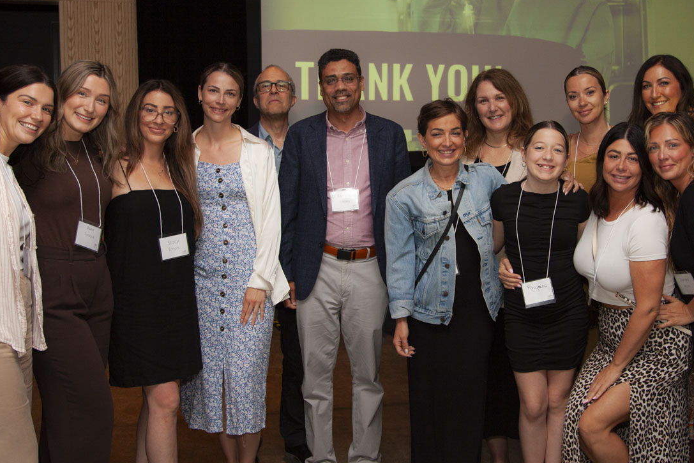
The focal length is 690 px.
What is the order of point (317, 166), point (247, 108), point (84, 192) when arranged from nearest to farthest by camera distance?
point (84, 192) < point (317, 166) < point (247, 108)

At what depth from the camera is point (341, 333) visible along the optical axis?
3105 mm

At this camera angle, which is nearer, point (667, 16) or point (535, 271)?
point (535, 271)

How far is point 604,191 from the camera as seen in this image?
2.49 meters

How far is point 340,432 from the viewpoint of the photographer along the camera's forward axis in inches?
142

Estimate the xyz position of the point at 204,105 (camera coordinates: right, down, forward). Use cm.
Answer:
(-54, -48, 263)

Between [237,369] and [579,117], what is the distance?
5.86ft

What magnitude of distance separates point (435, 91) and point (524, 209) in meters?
3.17

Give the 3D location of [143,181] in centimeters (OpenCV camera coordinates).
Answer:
(-72, -18, 244)

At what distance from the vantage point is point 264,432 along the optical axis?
143 inches

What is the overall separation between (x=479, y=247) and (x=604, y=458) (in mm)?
870

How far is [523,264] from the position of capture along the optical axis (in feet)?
8.16

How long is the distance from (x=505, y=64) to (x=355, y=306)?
3385mm

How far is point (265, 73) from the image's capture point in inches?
134

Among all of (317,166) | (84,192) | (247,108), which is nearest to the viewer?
(84,192)

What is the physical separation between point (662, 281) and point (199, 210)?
164 centimetres

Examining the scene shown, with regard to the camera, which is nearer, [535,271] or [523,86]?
[535,271]

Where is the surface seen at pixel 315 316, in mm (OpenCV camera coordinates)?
(-131, 348, 2842)

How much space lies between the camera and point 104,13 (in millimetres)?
5533

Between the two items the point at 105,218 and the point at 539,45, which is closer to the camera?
the point at 105,218

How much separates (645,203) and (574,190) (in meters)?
0.25

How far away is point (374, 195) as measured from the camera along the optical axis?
2811 millimetres

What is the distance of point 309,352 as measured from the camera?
9.41ft
